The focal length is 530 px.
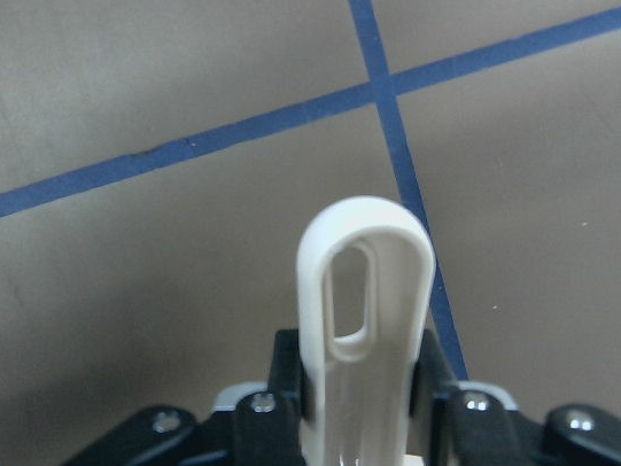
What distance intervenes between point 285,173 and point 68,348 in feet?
0.420

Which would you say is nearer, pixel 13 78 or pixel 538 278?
pixel 13 78

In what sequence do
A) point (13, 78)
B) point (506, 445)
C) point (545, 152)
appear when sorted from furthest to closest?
point (545, 152) > point (13, 78) > point (506, 445)

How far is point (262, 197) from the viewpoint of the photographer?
242 mm

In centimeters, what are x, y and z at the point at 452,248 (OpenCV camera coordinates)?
(6.8, 0.7, 25.2)

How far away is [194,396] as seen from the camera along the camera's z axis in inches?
9.92

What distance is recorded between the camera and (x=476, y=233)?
252 mm

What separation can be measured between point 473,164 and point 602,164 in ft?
0.208

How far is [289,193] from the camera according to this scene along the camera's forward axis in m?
0.243

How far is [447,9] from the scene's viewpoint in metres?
0.237

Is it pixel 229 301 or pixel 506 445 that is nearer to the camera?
pixel 506 445

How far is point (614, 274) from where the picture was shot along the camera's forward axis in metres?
0.261

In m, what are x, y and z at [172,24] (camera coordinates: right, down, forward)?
(-0.059, -0.089, 0.229)

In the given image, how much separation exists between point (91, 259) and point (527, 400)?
0.728 ft

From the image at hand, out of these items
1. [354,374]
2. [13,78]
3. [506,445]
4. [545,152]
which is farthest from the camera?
[545,152]

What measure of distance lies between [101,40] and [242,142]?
7.3 cm

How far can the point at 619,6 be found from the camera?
24.3cm

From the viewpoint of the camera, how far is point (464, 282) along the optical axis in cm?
25.5

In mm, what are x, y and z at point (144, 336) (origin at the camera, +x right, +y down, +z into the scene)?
(-77, 48, 246)

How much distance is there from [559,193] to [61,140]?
22.9 cm

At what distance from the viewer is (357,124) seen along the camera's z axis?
9.47 inches

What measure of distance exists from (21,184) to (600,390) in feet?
0.970

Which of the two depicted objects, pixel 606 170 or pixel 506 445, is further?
pixel 606 170
